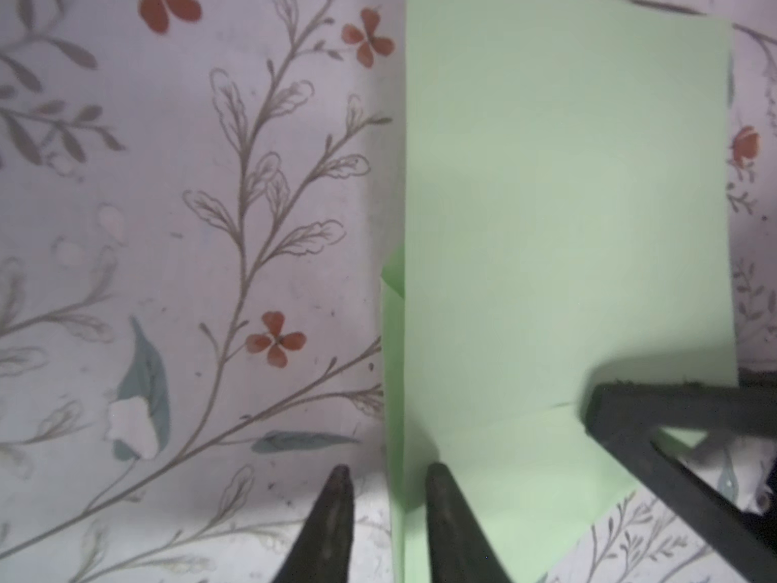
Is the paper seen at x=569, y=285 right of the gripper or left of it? Right!
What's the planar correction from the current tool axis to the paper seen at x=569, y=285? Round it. Right 0.05 metres / up 0.04 metres.
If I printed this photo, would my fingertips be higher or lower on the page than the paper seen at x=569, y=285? Lower.
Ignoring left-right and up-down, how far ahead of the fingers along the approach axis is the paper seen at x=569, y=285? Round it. About 0.03 metres.
